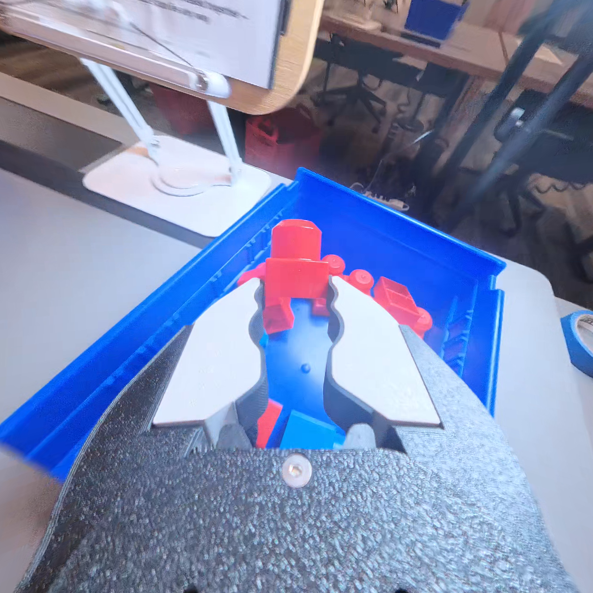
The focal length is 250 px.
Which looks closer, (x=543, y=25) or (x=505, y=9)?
(x=543, y=25)

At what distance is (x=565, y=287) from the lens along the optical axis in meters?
1.450

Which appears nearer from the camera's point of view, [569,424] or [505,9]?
[569,424]

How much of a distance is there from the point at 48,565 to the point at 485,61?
1572mm

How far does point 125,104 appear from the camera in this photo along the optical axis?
0.318 meters

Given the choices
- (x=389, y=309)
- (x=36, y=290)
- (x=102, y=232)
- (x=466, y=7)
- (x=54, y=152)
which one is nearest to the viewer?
(x=389, y=309)

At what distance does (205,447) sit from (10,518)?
0.750ft

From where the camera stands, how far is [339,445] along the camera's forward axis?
0.630ft

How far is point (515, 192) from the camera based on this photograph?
63.02 inches

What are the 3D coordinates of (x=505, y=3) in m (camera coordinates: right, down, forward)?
(1.228, -1.726, 1.464)

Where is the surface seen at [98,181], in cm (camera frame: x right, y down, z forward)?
(-27.4, -15.9, 34.4)

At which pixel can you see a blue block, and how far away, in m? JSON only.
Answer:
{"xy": [308, 428], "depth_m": 0.190}

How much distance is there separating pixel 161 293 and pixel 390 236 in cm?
21.4

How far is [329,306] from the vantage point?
0.417 ft

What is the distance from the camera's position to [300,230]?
12.3cm

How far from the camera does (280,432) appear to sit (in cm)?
20.8

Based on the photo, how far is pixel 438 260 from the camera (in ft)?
0.798

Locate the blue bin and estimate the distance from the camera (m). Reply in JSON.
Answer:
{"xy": [401, 224], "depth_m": 0.240}

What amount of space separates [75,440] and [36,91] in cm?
64.2
